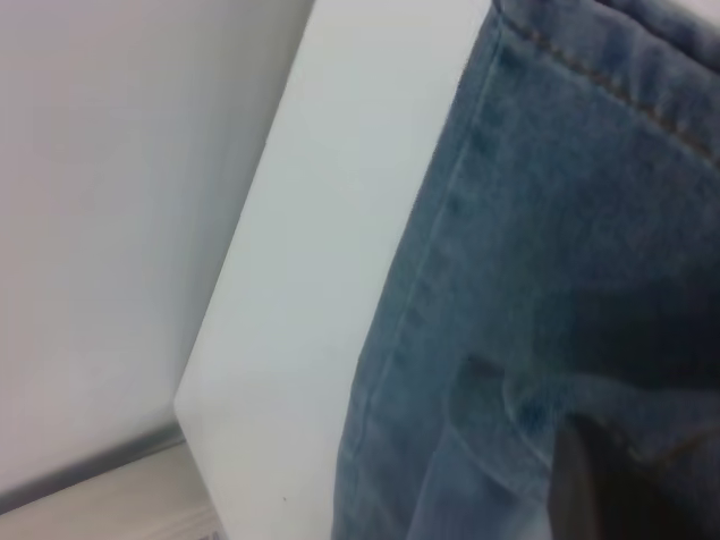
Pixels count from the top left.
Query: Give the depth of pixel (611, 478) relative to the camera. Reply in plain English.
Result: In camera coordinates, pixel (611, 478) has a depth of 9.9cm.
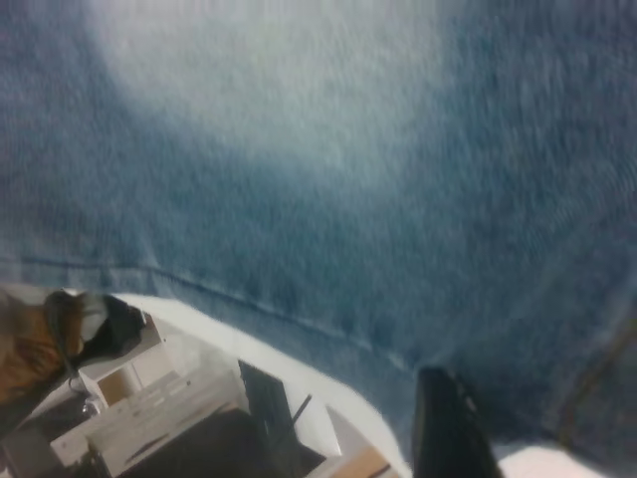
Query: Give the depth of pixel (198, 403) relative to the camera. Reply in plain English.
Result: In camera coordinates, pixel (198, 403) has a depth of 142.2cm.
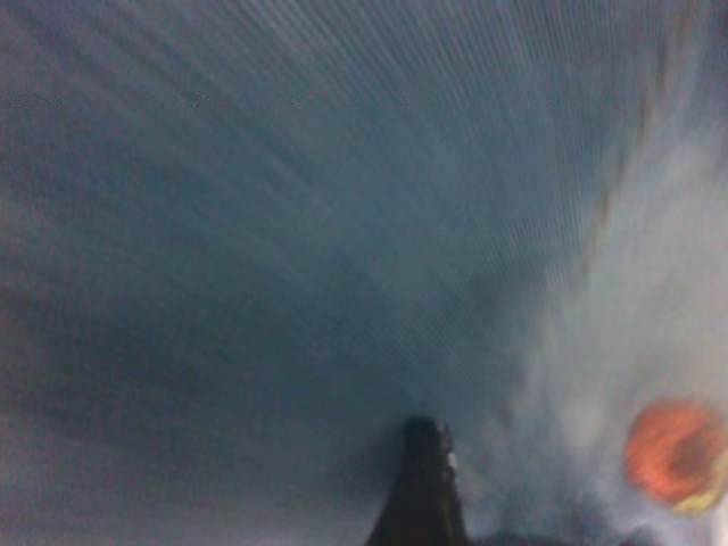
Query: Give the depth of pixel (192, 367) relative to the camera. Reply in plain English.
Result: In camera coordinates, pixel (192, 367) has a depth of 9.2cm.
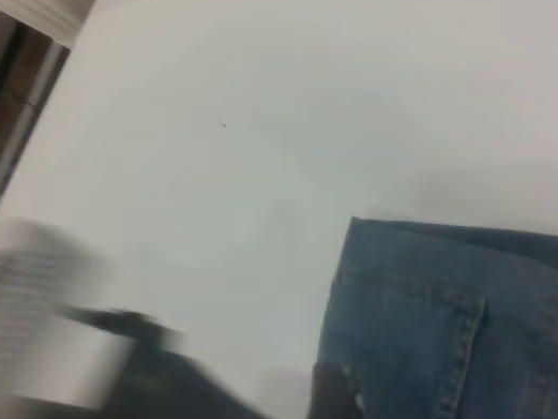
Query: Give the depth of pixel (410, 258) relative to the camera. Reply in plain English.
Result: In camera coordinates, pixel (410, 258) has a depth of 41.9cm.
